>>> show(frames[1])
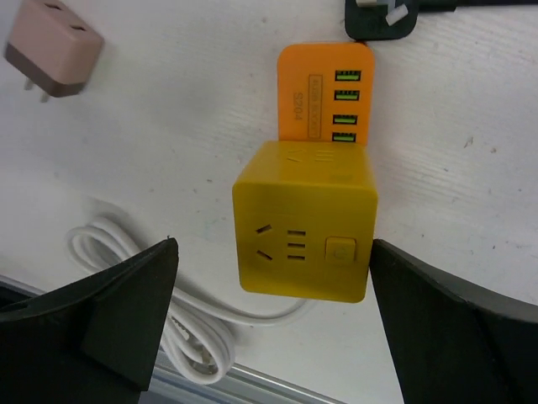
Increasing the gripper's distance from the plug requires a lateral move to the right.
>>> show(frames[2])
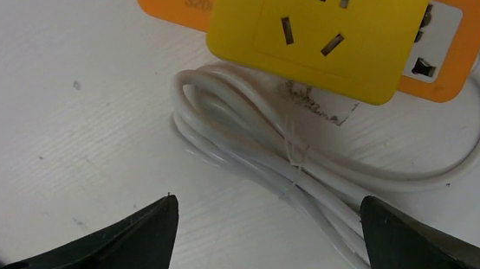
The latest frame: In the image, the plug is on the right.
